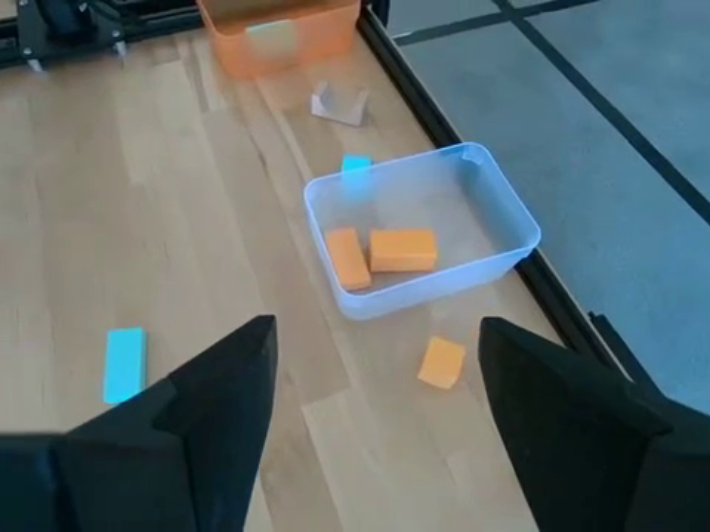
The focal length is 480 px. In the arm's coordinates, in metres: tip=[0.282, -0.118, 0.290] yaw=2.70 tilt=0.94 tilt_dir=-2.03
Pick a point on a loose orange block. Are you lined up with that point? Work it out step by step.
Loose orange block: pixel (441, 362)
Going straight down, the gripper lands at: (339, 512)
Error right in the picture ≈ 0.085 m
Error up in the picture ≈ 0.109 m
Picture right, in the arm's axes = (cos(yaw), sin(yaw)) = (cos(2.70), sin(2.70)) = (-0.904, 0.427)
Picture up, in the arm's axes = (-sin(yaw), cos(yaw)) = (-0.427, -0.904)
Move = error right × picture right + error up × picture up = 0.085 × (-0.904, 0.427) + 0.109 × (-0.427, -0.904) = (-0.123, -0.062) m
Goal = tip + move = (0.282, -0.118) + (-0.123, -0.062) = (0.159, -0.180) m
Length of the move = √((-0.123)² + (-0.062)²) = 0.138 m
Lined up (within 0.02 m)? 0.138 ≥ 0.02, so no
